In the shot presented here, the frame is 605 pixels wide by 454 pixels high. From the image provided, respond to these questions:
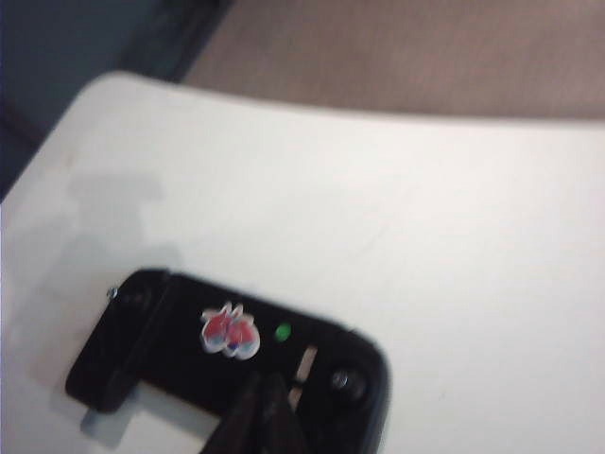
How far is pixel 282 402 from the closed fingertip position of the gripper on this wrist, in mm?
9

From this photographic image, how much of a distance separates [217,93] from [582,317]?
1605 millimetres

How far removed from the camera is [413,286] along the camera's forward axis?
301mm

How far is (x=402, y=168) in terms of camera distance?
0.349m

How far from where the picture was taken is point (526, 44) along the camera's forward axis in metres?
1.338

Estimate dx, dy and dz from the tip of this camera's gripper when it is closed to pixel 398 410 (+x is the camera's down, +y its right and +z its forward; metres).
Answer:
(0.078, 0.065, 0.172)

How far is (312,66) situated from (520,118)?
2.421ft

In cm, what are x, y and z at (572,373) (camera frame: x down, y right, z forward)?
(8.5, 15.3, 25.0)

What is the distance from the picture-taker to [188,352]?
0.298 meters

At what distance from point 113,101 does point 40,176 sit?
0.119 meters

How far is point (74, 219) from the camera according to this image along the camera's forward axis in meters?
0.437

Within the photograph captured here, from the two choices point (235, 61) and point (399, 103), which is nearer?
point (399, 103)

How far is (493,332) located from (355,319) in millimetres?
89

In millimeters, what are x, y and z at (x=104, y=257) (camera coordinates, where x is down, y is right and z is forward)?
(30, -189, 400)

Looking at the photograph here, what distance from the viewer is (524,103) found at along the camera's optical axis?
124.2 cm

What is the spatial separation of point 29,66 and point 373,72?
3.645ft

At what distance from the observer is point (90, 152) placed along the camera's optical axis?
18.87 inches

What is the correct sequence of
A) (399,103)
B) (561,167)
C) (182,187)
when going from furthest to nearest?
(399,103), (182,187), (561,167)

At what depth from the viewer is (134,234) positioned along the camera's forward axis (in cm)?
40.3

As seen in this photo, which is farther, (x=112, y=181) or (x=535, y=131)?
(x=112, y=181)

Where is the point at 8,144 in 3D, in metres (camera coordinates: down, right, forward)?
(-0.258, -0.950, 1.365)

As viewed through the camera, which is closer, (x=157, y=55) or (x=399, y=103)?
(x=399, y=103)

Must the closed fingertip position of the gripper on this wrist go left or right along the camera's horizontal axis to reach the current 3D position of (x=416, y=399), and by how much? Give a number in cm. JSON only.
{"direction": "right", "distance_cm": 7.6}

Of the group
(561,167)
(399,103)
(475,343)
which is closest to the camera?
(475,343)

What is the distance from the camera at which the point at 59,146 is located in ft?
1.652

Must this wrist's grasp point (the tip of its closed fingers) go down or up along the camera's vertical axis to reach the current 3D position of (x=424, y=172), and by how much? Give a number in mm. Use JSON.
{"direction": "up", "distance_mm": 79}

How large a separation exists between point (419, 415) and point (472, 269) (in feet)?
0.334
